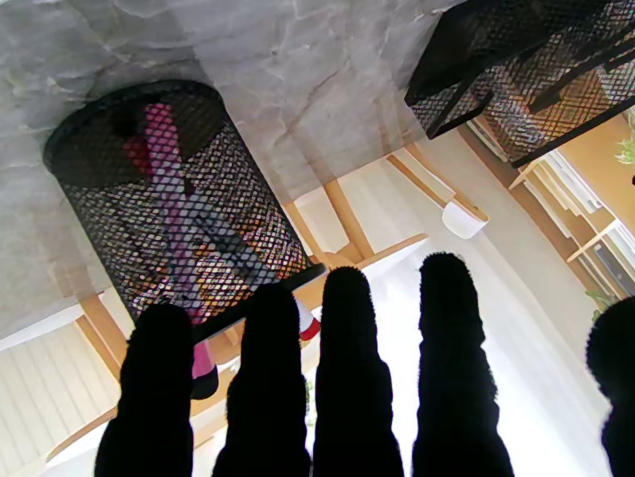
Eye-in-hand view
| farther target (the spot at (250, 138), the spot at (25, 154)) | the spot at (250, 138) |
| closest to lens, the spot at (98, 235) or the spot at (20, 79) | the spot at (20, 79) |
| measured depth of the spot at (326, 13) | 192 mm |
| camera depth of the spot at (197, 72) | 186 mm |
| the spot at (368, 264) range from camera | 465 mm |
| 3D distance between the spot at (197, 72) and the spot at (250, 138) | 91 mm |
